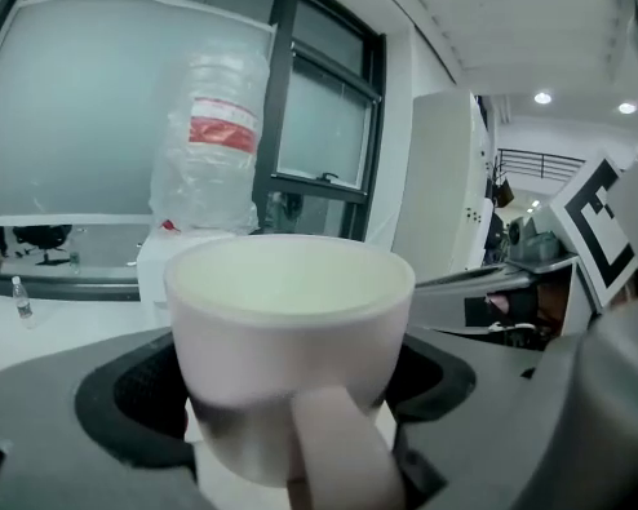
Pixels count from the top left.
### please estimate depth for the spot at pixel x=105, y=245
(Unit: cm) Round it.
59

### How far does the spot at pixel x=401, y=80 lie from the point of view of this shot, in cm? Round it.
112

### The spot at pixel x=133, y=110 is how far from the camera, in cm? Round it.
46

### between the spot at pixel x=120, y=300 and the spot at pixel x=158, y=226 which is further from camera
spot at pixel x=120, y=300

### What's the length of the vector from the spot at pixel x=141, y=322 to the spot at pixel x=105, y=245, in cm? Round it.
41

